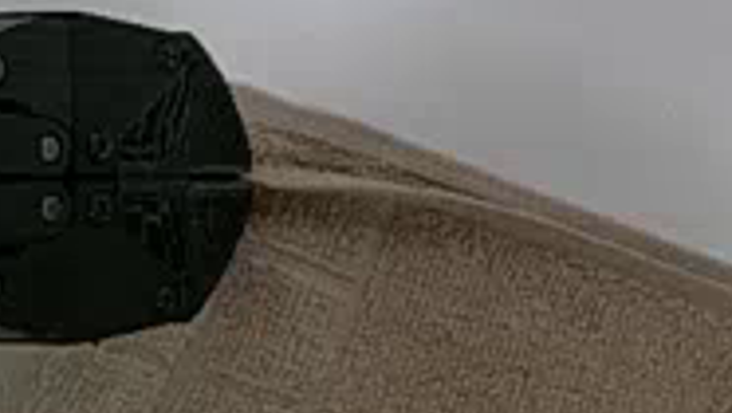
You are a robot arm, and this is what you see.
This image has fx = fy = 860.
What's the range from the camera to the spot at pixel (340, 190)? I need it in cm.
22.2 centimetres
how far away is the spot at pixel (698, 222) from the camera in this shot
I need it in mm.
229 millimetres
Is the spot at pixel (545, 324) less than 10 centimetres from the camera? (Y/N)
N
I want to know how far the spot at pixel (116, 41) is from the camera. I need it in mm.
159 millimetres
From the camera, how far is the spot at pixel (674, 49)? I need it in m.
0.248 metres
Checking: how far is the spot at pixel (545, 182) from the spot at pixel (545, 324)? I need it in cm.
4.3 centimetres
